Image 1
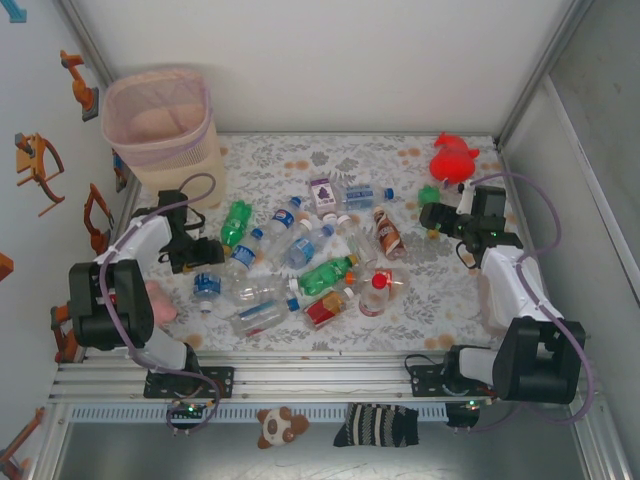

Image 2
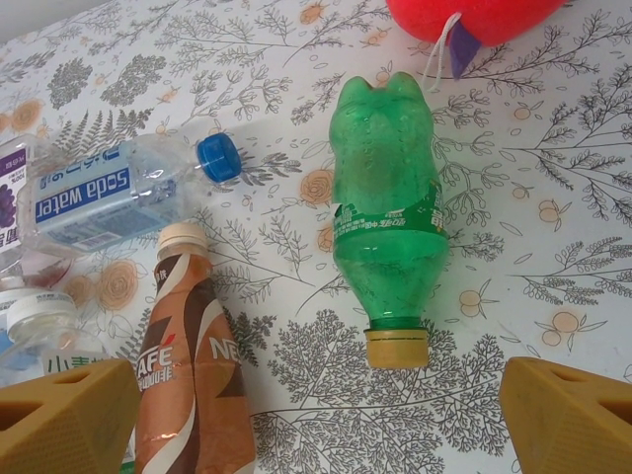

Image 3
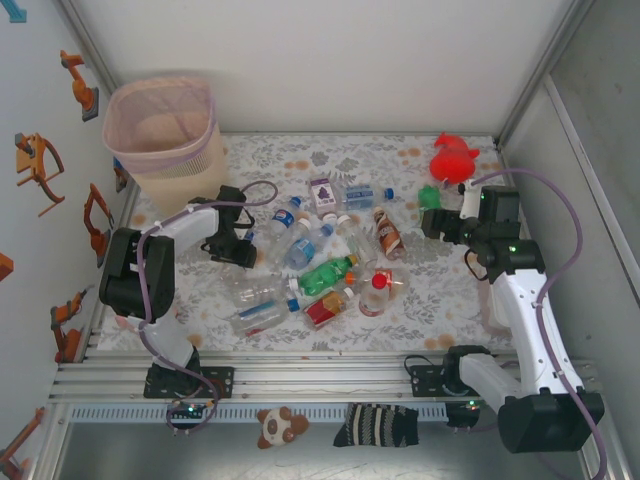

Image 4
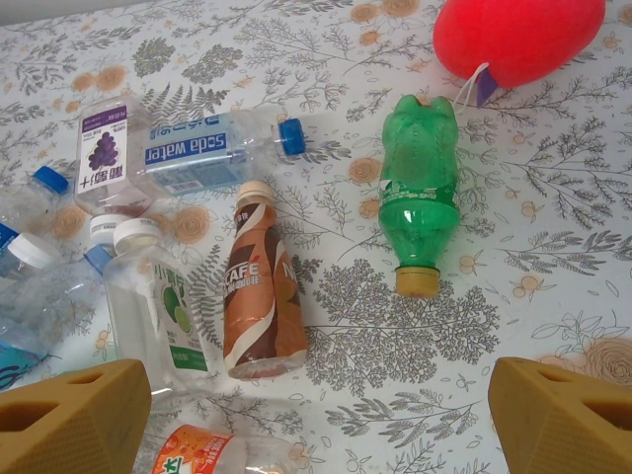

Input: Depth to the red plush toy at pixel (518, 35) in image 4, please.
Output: about 28.8 centimeters
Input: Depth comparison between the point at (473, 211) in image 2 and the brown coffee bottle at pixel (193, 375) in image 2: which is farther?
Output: the point at (473, 211) in image 2
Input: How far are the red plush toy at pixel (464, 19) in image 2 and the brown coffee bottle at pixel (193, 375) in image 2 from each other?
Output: about 24.3 centimeters
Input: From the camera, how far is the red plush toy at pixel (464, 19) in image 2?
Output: about 21.5 centimeters
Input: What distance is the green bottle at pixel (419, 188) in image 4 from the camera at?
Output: about 27.8 centimeters
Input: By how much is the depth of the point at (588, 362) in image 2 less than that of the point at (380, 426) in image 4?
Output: 8.9 centimeters
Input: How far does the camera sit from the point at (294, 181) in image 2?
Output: about 28.1 centimeters
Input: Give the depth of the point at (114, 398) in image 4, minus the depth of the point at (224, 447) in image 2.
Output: -11.1 centimeters
